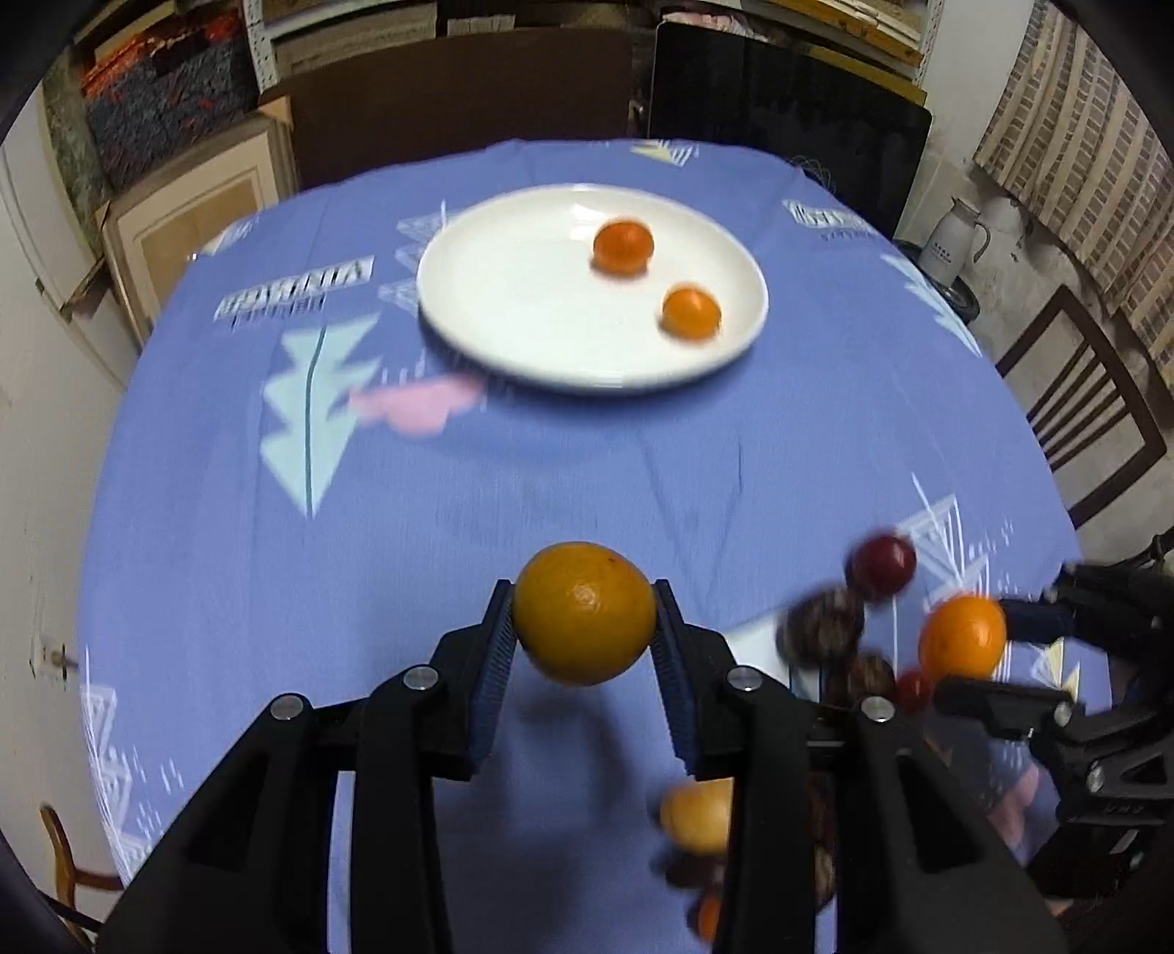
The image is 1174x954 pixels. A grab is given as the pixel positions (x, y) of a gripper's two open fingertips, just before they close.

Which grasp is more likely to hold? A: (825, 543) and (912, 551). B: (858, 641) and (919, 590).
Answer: A

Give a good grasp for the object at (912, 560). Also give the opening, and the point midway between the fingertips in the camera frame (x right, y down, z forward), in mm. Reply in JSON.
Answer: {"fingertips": [[854, 525], [894, 618]], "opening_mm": 61, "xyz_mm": [170, 51, 218]}

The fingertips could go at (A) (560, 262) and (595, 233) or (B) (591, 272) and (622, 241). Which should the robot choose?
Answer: B

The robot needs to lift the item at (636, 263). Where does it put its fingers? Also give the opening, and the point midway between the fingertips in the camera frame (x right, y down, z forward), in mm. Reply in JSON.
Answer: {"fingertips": [[572, 246], [674, 275]], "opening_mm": 85, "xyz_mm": [32, -175, 322]}

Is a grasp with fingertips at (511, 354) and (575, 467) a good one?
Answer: No

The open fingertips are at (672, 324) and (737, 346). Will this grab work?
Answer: No

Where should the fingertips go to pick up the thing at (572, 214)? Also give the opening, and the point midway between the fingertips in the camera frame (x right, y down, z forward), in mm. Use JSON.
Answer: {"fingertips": [[648, 313], [762, 360]], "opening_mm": 86, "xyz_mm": [86, -102, 292]}

